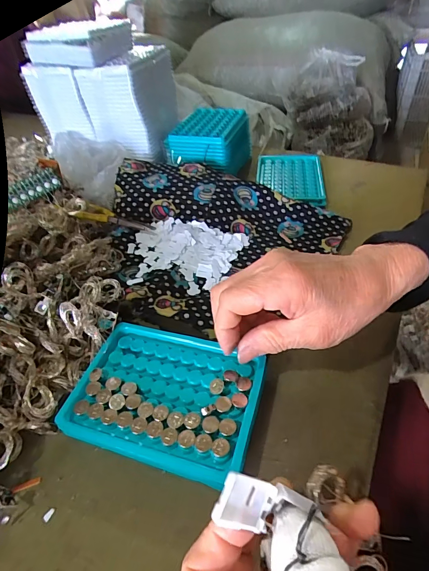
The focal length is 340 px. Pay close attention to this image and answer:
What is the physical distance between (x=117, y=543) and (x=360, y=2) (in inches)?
114.86

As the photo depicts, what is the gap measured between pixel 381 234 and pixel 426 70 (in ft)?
8.88

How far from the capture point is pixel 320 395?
0.27 metres

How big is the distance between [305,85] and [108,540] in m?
1.68

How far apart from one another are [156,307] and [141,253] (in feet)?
0.35

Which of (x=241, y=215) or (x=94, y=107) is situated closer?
(x=241, y=215)

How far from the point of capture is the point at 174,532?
0.685ft

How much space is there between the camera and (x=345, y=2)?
212.4 cm

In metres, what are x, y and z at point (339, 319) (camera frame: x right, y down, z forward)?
(0.079, 0.022, 0.216)

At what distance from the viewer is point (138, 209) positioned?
430 millimetres

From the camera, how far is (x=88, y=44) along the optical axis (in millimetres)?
434

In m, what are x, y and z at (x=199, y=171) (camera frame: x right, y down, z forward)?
(-0.019, -0.151, 0.454)

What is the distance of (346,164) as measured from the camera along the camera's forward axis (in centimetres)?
54.9

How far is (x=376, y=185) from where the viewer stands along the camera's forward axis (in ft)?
1.66

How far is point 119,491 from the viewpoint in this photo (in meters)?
0.23

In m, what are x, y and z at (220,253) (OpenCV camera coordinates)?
(0.006, -0.036, 0.388)

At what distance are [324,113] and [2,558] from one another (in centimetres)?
174.6

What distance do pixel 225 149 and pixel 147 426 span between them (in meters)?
0.38

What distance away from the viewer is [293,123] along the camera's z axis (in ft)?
5.50

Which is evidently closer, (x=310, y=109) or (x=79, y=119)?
(x=79, y=119)

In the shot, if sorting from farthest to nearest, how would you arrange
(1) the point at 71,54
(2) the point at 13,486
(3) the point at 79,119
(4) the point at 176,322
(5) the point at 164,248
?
(3) the point at 79,119 → (1) the point at 71,54 → (5) the point at 164,248 → (4) the point at 176,322 → (2) the point at 13,486

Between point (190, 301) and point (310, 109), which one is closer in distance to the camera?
point (190, 301)

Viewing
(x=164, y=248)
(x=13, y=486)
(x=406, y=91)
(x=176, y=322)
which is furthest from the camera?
(x=406, y=91)
